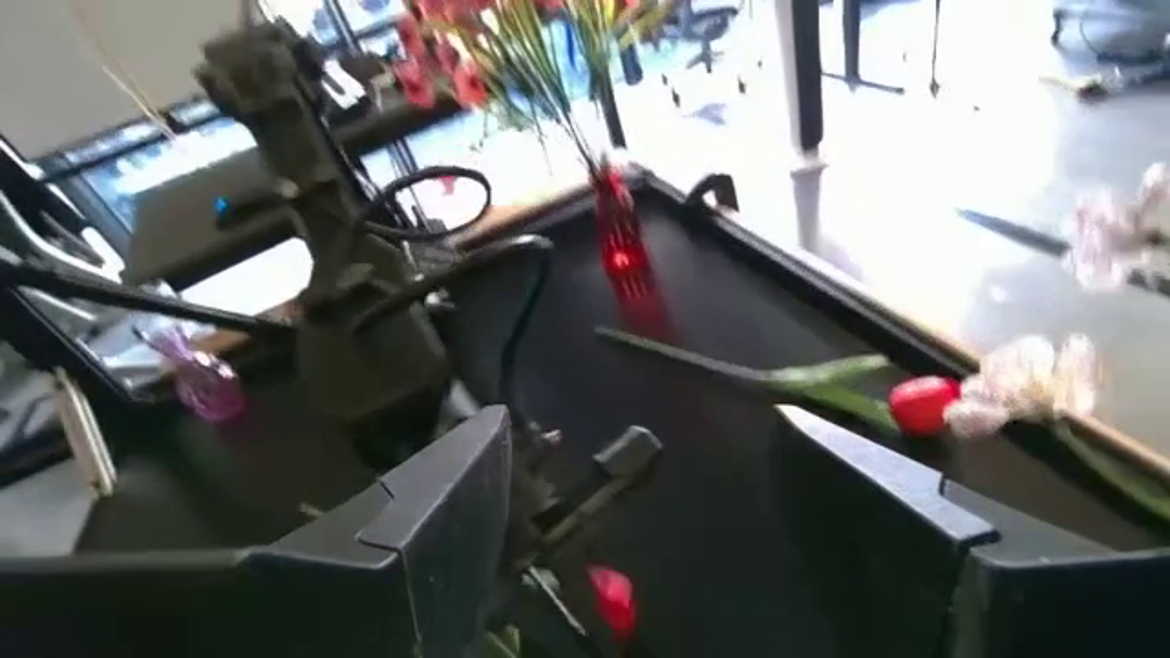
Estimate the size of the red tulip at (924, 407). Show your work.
Physical size ≈ 4.0 cm
Edge pixels: (924, 377), (924, 434)
Size in pixels = 434 − 377 = 57 px
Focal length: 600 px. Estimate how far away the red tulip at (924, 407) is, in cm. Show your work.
Depth = focal length × physical size ÷ size in pixels = 600 × 4.0 ÷ 57 = 42.1 cm
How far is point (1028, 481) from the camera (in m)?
0.381
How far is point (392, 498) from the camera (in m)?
0.070
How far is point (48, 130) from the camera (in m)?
2.409
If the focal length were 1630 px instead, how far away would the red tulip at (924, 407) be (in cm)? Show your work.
Depth = focal length × physical size ÷ size in pixels = 1630 × 4.0 ÷ 57 = 114.4 cm
